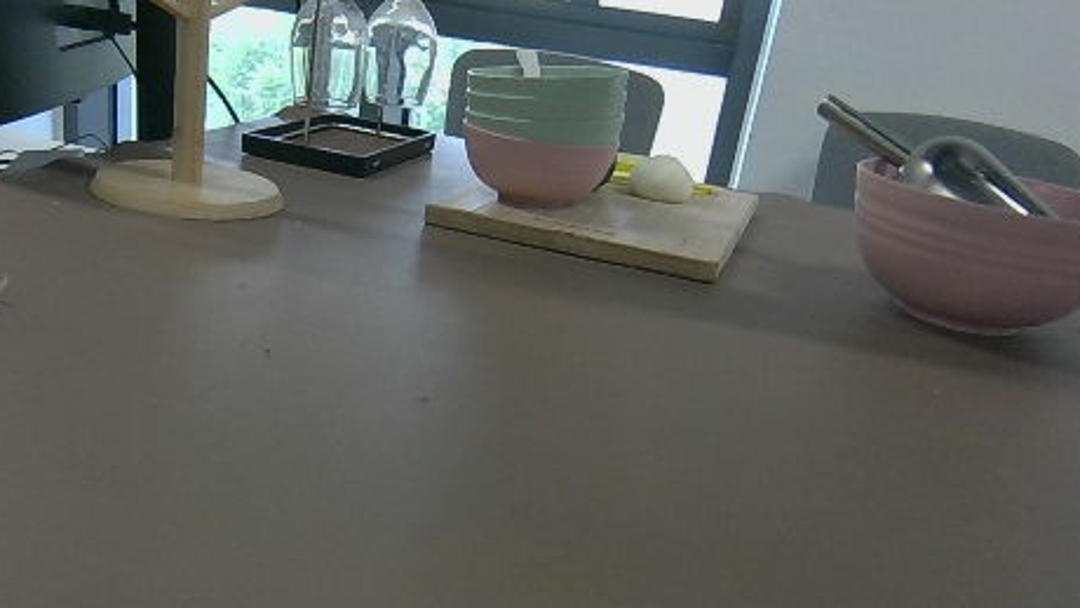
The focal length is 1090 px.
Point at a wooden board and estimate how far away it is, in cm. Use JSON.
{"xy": [684, 240], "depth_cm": 86.8}
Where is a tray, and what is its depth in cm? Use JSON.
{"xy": [351, 146], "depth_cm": 108.1}
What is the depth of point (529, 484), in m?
0.476
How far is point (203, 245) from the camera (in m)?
0.752
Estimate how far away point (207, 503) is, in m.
0.426
